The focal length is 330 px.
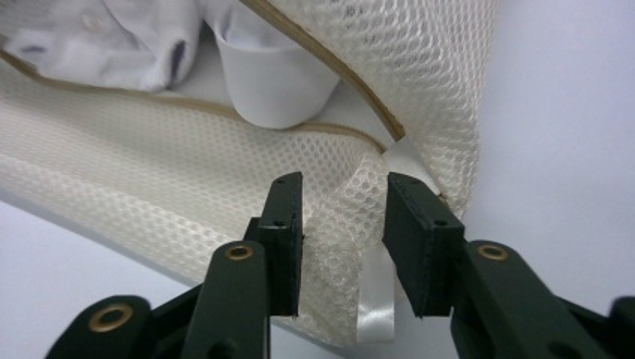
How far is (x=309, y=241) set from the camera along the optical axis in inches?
3.65

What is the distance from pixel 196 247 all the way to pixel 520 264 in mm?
86

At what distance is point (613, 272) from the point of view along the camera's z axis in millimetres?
120

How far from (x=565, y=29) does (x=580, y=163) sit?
108mm

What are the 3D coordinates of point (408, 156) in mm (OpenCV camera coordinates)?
(28, -7, 98)

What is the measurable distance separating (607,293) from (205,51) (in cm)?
20.6

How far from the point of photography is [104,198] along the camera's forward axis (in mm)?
118

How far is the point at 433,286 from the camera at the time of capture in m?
0.072

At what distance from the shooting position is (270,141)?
14.8cm

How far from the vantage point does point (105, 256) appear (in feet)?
0.408

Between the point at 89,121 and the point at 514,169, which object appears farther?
the point at 89,121

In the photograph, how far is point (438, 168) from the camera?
0.093 metres

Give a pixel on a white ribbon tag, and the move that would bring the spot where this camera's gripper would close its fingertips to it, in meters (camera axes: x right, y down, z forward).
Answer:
(375, 298), offset (0.006, 0.024, -0.028)

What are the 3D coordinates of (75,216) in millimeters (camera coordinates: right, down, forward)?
(-92, 14, 123)

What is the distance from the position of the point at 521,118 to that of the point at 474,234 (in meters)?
0.073

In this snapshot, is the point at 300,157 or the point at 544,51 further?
the point at 544,51

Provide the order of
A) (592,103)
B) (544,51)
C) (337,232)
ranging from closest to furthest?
(337,232) < (592,103) < (544,51)

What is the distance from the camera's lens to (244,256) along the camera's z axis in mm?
67
